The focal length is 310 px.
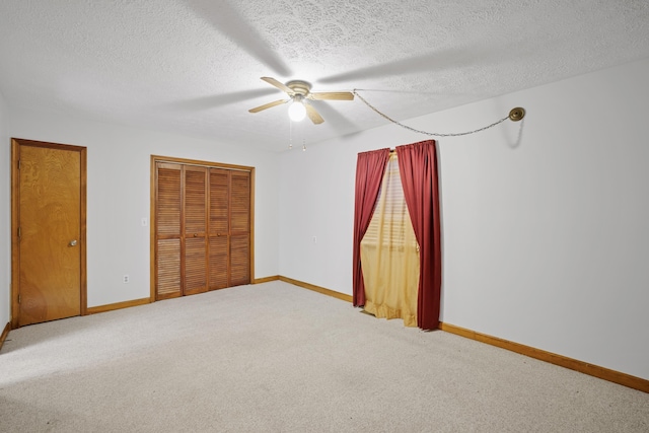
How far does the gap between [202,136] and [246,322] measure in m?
2.86

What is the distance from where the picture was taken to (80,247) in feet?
12.6

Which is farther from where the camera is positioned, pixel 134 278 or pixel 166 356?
pixel 134 278

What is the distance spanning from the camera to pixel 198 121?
3902 millimetres

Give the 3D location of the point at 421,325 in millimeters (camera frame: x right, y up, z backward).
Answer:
(1078, -1207, -3438)

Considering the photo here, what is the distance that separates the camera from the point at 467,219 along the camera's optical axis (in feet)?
10.7

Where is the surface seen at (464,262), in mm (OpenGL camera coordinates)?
(1492, -485, -3281)

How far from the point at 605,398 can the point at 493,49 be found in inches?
102

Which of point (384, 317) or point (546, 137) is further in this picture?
point (384, 317)

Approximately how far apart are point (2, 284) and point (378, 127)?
4.50 meters

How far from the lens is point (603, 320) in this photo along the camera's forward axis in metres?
2.46

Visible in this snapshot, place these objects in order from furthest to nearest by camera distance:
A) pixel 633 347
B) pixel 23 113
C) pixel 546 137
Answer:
pixel 23 113
pixel 546 137
pixel 633 347

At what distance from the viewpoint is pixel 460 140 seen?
3.31 m

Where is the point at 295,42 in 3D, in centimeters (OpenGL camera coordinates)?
(-19, 117, -207)

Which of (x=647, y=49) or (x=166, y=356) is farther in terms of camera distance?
(x=166, y=356)

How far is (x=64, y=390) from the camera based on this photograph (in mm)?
2238

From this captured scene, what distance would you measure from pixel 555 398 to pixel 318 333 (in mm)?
2049

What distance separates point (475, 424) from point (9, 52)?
4.05 m

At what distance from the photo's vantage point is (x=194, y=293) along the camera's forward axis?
4844 millimetres

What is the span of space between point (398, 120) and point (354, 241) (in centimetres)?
168

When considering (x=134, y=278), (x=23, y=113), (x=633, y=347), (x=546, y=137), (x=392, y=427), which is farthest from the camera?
(x=134, y=278)

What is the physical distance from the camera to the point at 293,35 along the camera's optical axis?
2.00 m

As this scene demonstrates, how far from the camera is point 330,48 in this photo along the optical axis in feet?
7.05
